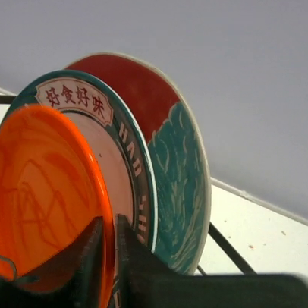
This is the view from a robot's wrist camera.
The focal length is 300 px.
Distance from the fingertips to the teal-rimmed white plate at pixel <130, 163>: 4.5 cm.
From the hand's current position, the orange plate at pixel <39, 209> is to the left.
